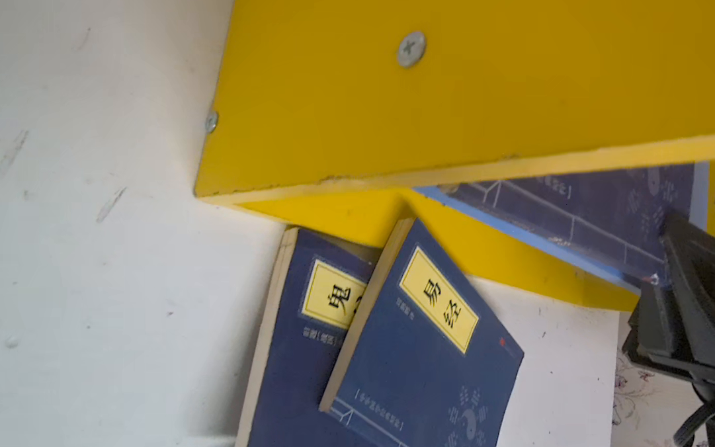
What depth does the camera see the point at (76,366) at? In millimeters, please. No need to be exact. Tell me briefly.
202 millimeters.

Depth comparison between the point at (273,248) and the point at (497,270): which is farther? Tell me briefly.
Farther: the point at (497,270)

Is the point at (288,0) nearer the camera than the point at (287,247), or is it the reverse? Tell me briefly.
That's the point at (288,0).

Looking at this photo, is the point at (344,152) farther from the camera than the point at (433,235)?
no

